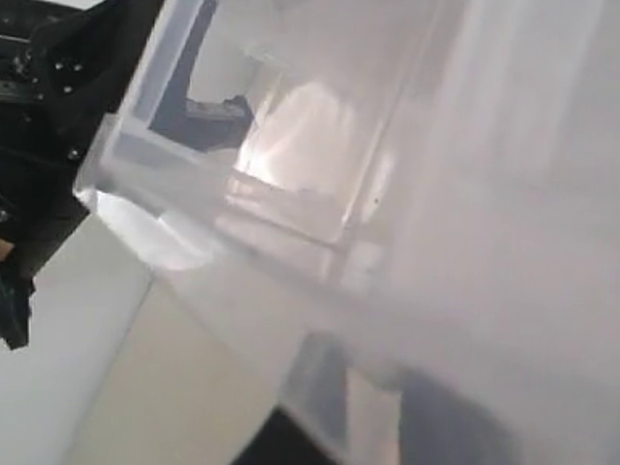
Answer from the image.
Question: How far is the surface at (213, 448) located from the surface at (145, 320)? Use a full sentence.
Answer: The surface at (213, 448) and the surface at (145, 320) sit about 29.0 cm from each other.

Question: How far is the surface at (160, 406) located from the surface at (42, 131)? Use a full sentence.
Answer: The surface at (160, 406) and the surface at (42, 131) sit about 41.9 cm from each other.

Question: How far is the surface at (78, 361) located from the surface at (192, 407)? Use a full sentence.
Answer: The surface at (78, 361) and the surface at (192, 407) sit about 25.5 cm from each other.

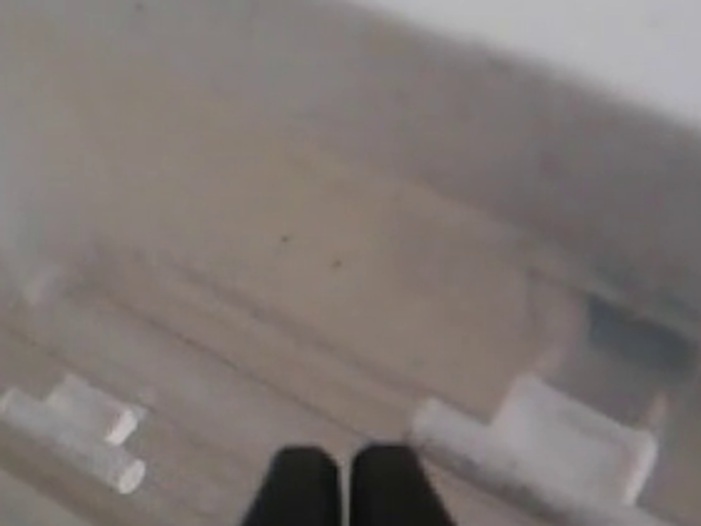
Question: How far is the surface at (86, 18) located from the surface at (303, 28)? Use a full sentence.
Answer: The surface at (86, 18) and the surface at (303, 28) sit about 2.5 cm from each other.

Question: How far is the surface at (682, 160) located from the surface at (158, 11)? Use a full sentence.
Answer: The surface at (682, 160) and the surface at (158, 11) sit about 4.4 cm from each other.

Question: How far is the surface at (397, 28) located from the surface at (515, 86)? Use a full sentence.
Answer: The surface at (397, 28) and the surface at (515, 86) sit about 0.9 cm from each other.

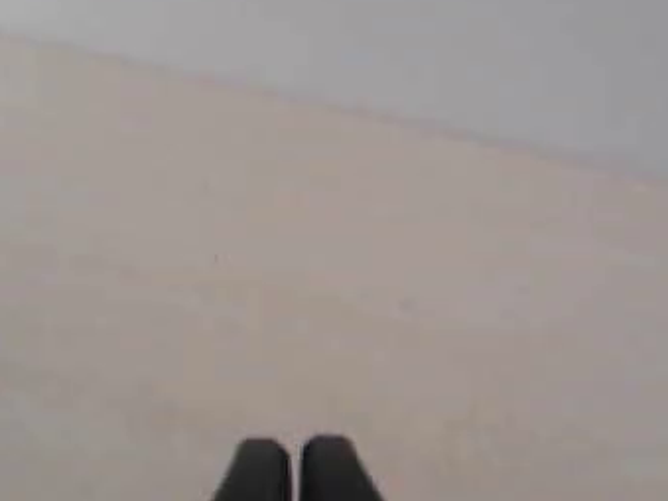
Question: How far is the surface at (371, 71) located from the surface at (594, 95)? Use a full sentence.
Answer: The surface at (371, 71) and the surface at (594, 95) sit about 15.5 cm from each other.

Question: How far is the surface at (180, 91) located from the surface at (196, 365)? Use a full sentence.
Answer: The surface at (180, 91) and the surface at (196, 365) sit about 29.8 cm from each other.

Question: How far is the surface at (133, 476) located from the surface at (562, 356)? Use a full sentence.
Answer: The surface at (133, 476) and the surface at (562, 356) sit about 23.9 cm from each other.

